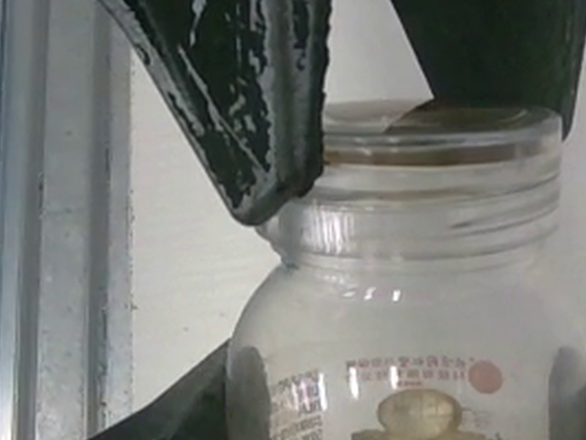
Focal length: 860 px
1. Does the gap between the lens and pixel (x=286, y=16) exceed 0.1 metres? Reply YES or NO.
NO
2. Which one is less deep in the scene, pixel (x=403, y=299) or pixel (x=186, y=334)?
Pixel (x=403, y=299)
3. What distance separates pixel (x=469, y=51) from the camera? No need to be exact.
0.13 metres
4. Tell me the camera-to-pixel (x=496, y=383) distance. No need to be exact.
0.10 metres
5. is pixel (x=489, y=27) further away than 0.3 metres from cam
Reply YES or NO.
NO
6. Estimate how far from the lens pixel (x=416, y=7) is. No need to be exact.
0.13 metres
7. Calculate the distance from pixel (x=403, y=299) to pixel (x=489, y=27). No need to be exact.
0.05 metres
